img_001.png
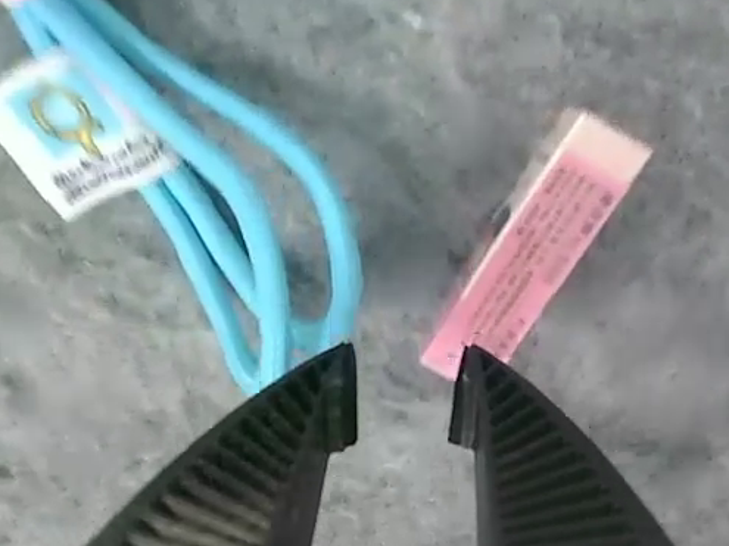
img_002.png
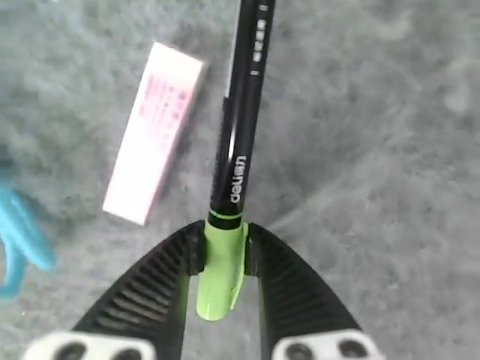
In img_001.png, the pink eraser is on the right.
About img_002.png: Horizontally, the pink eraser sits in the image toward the left.
